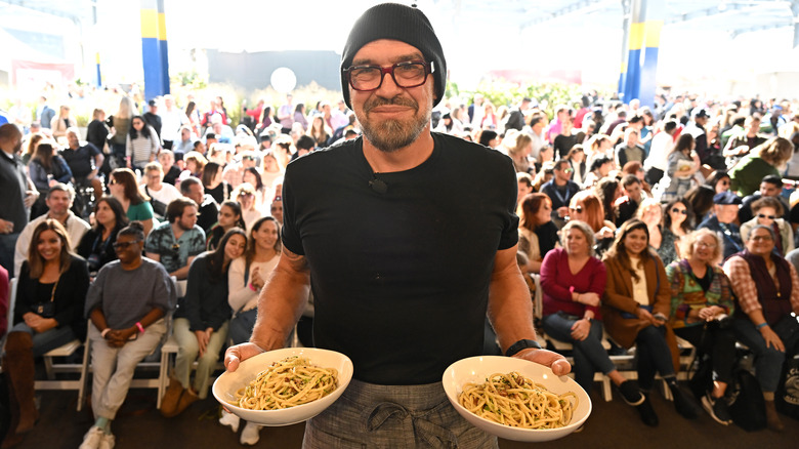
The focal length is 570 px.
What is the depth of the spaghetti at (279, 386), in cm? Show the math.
Endpoints: (232, 402), (337, 377)
Physical span ≈ 24.4 cm
Span in the image = √((337 − 232)² + (402 − 377)²) = 108 px
Depth = focal length × physical span / span in the image = 570 × 24.4 / 108 = 128.8 cm
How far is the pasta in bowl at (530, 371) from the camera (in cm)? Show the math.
Endpoints: (442, 378), (589, 416)
Physical span ≈ 34.2 cm
Span in the image = √((589 − 442)² + (416 − 378)²) = 152 px
Depth = focal length × physical span / span in the image = 570 × 34.2 / 152 = 128.2 cm
